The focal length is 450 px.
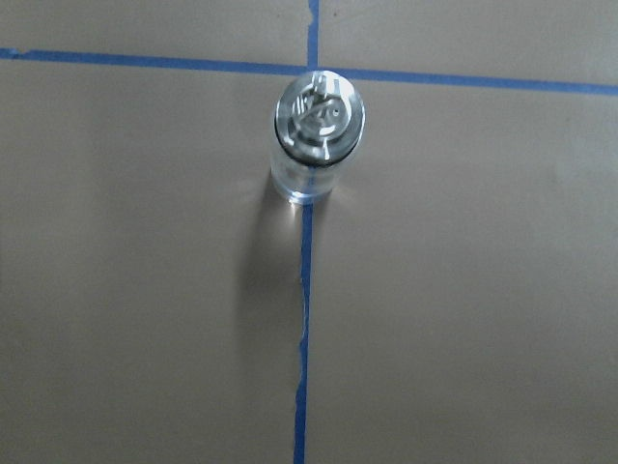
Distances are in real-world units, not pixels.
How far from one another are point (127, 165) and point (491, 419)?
41.3cm

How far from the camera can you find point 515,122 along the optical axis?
17.47 inches

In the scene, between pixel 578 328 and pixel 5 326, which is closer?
pixel 5 326

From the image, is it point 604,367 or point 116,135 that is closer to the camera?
point 116,135

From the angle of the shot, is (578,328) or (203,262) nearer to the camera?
(203,262)

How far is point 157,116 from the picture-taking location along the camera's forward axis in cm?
40.9

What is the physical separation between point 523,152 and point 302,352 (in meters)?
0.291

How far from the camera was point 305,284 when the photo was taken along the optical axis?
1.356 feet

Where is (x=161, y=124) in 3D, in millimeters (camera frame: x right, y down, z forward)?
(-136, -97, 409)

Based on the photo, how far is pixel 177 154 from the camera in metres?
0.408

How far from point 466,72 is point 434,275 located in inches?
7.99

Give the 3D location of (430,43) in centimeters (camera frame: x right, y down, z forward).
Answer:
(11.8, -18.4, 43.9)

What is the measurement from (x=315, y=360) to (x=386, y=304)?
0.277 ft

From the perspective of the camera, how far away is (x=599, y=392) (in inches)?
17.18

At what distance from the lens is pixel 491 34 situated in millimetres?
446

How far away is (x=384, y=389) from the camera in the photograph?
415 millimetres

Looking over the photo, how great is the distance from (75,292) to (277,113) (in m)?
0.256

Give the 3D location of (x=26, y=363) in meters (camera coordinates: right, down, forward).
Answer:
(-0.246, 0.116, 0.385)

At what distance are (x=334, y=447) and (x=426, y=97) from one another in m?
0.341

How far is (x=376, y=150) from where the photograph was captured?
428mm

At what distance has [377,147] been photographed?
1.404 feet
